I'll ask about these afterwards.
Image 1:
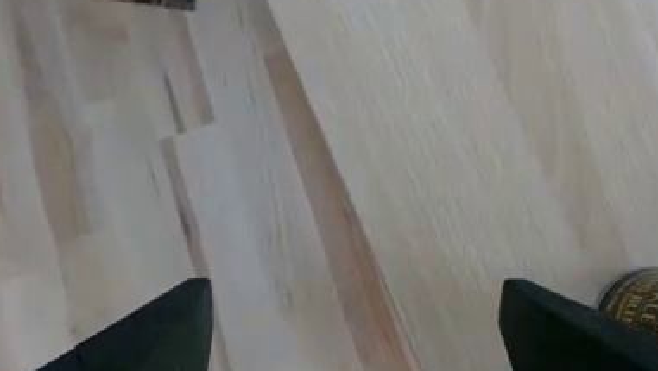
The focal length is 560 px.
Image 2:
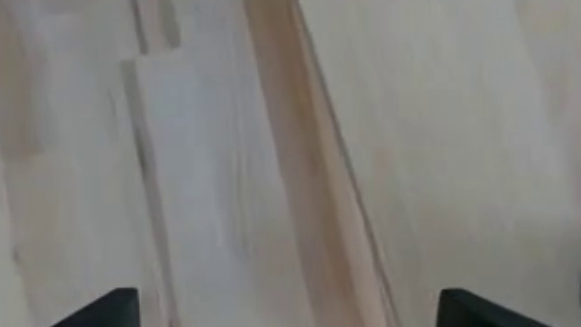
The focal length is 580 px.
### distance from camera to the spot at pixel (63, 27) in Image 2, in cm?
37.7 cm.

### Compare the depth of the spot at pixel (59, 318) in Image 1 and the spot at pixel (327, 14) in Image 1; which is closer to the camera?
The spot at pixel (327, 14) in Image 1.

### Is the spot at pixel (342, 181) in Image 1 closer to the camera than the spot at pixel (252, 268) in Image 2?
Yes.

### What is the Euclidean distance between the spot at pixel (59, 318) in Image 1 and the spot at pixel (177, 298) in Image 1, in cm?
32.6 cm.

